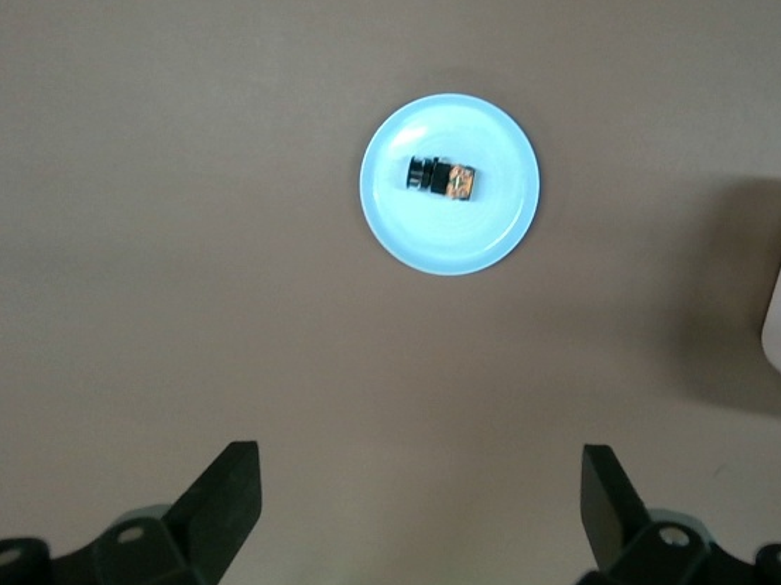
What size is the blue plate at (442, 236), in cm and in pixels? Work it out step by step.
Physical size ≈ 18.7 cm
Edges: (449, 93), (449, 274)
Apparent size = 274 - 93 = 181 px
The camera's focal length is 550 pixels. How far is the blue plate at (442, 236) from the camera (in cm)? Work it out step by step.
Depth = focal length × physical size / apparent size = 550 × 18.7 / 181 = 56.8 cm
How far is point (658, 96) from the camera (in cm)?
55.8
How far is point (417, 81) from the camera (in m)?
0.566
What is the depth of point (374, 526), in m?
0.665
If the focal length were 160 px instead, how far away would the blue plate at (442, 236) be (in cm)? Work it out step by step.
Depth = focal length × physical size / apparent size = 160 × 18.7 / 181 = 16.5 cm
